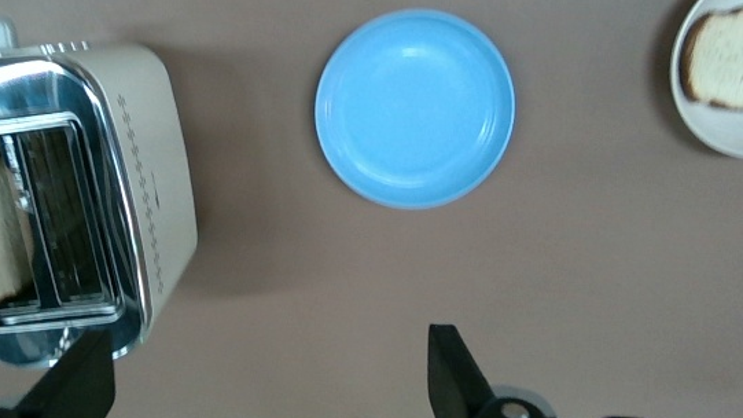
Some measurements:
Wider than 400 mm? I mean the blue plate.
No.
which one closer to camera, the blue plate or the toaster?
The toaster.
Straight-line distance, the blue plate at x=415, y=95 to the toaster at x=78, y=116?
320 mm.
